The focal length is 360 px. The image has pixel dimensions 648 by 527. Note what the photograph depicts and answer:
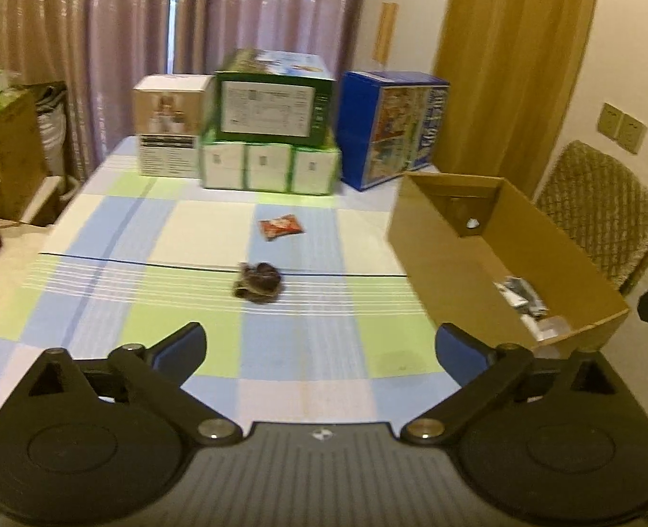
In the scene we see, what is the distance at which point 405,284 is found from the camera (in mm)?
523

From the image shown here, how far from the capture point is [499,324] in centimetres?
33.3

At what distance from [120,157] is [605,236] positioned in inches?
46.94

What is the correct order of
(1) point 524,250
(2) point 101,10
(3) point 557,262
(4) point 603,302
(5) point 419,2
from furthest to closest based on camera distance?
(2) point 101,10 → (5) point 419,2 → (1) point 524,250 → (3) point 557,262 → (4) point 603,302

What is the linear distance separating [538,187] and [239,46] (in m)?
1.325

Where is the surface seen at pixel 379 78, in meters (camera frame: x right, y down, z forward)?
(0.102, -0.337, 0.588)

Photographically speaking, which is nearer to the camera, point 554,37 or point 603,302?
point 603,302

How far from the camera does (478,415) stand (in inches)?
2.61

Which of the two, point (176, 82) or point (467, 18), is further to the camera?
point (467, 18)

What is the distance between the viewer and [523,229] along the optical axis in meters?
0.537

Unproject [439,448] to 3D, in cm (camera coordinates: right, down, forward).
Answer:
(2.1, 3.4, 5.7)

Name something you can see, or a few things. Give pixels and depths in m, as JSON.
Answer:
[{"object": "white-brown box", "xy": [171, 124], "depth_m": 0.576}, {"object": "small red snack packet", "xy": [280, 227], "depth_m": 0.559}, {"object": "green box", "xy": [273, 100], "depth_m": 0.549}, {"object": "blue carton", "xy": [391, 127], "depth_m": 0.660}]

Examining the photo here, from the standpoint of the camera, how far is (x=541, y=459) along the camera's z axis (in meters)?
0.047

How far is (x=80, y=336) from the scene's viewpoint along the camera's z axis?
0.355 meters

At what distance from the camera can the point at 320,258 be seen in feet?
1.773

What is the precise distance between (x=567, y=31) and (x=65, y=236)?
4.261ft

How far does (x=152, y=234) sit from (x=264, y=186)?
230 mm

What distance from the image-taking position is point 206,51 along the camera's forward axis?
129.6cm
